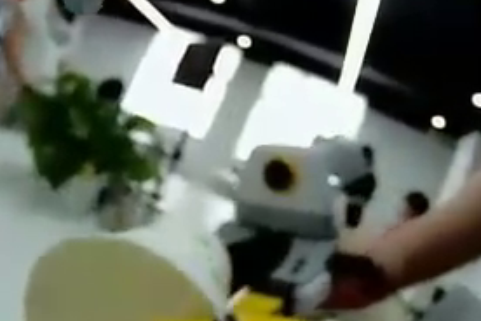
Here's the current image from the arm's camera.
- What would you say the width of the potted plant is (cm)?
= 23.9
